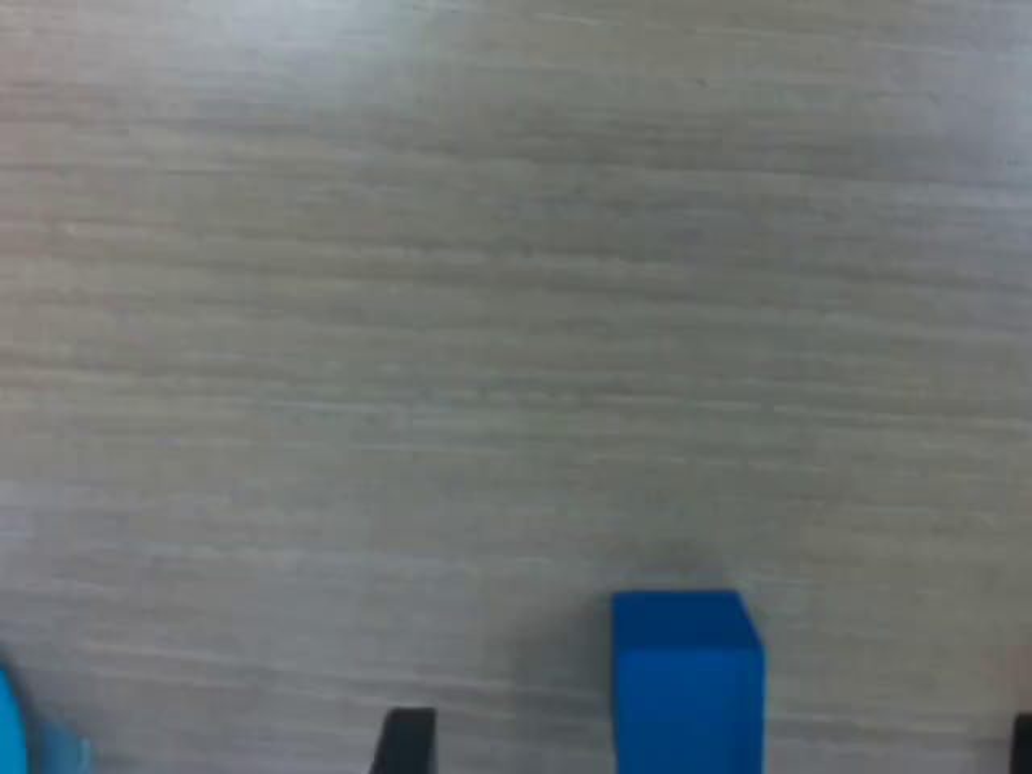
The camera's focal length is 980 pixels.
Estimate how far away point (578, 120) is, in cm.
17.8
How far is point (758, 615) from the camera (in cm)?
19.5
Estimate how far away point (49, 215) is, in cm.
18.3
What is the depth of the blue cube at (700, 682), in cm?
16.3
